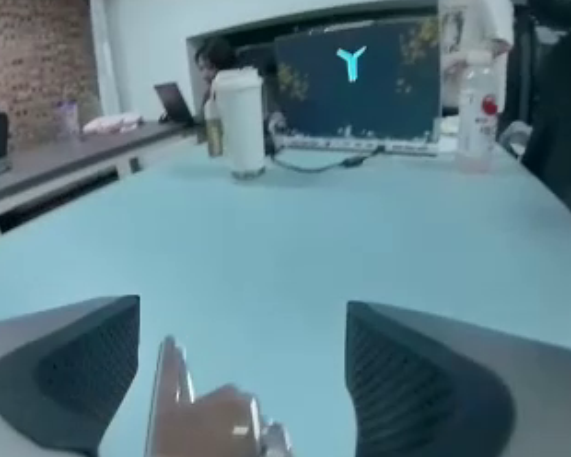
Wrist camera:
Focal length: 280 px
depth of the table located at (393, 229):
33.0 centimetres
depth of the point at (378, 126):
54.3 centimetres
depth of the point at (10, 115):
147.8 centimetres
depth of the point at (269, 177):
50.8 centimetres
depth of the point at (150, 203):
45.0 centimetres
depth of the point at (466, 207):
35.2 centimetres
